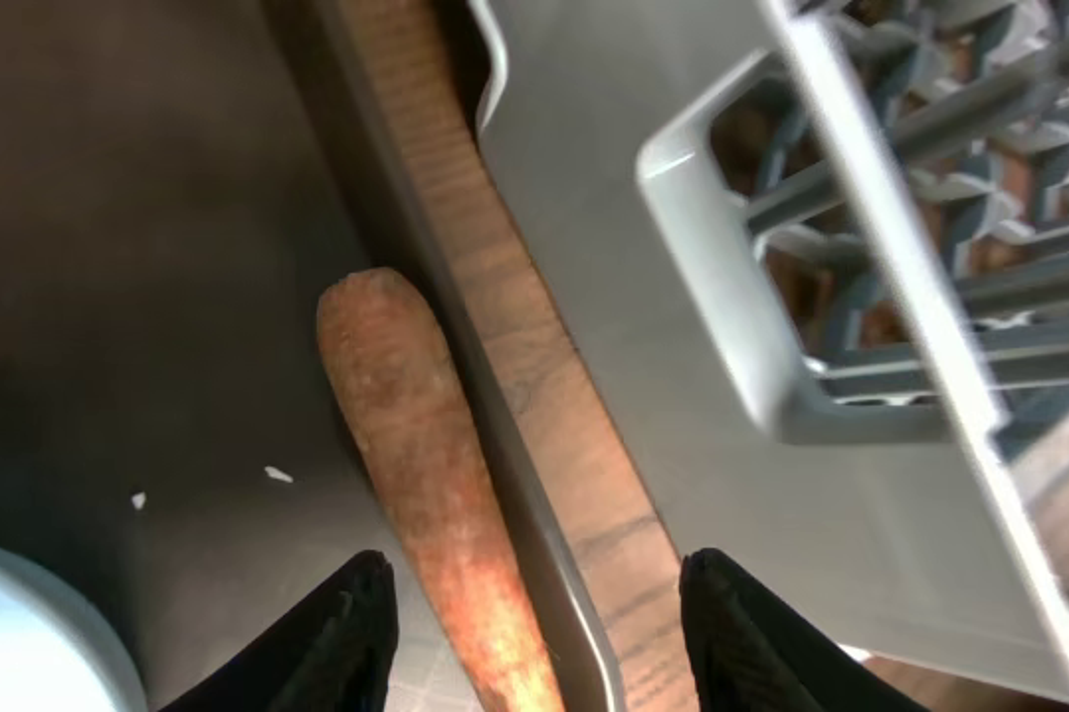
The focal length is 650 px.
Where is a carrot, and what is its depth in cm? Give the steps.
Position in the image: (381, 339)
Endpoints: (388, 517), (487, 480)
Size in pixels = sqrt((487 - 388)**2 + (517 - 480)**2) = 106 px
True size ~ 2.3 cm
Depth = focal length * true size / size in pixels = 650 * 2.3 / 106 = 14.1 cm
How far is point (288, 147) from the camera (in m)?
0.16
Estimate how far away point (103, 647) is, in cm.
13.5
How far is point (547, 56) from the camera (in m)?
0.13
